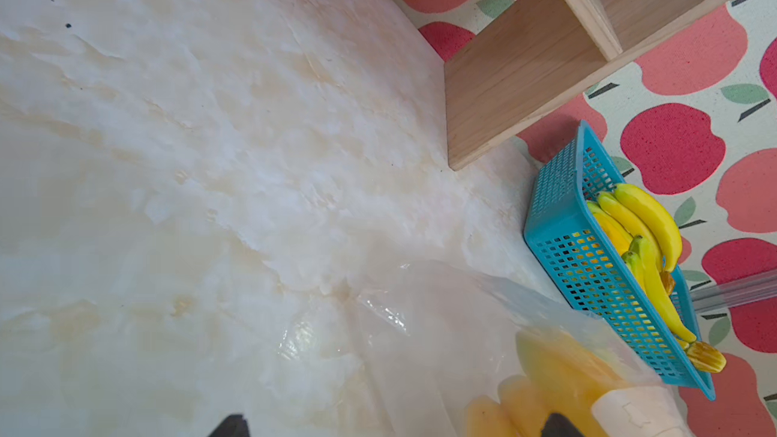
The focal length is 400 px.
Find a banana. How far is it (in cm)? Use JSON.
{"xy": [631, 195], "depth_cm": 63.7}
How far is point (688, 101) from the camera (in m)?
0.64
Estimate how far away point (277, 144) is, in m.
0.32
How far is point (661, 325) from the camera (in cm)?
50.4
